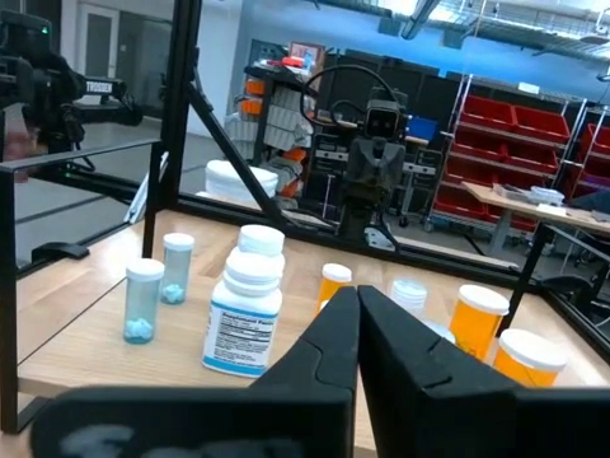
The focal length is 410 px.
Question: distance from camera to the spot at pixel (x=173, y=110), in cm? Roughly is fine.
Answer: 74 cm

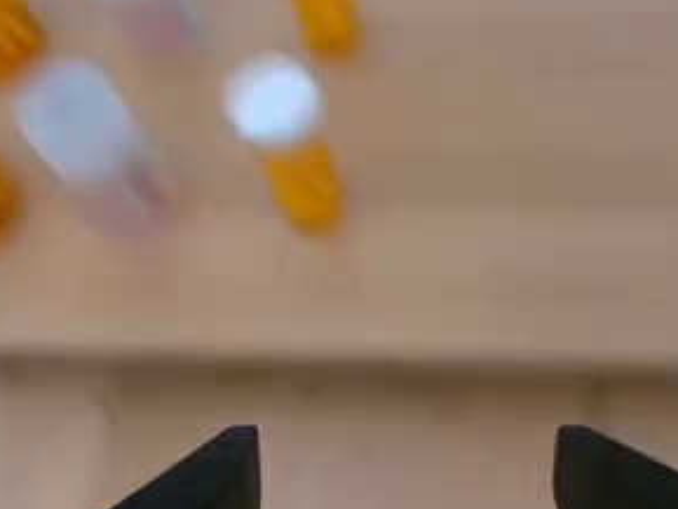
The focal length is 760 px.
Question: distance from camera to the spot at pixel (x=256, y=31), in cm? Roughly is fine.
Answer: 32 cm

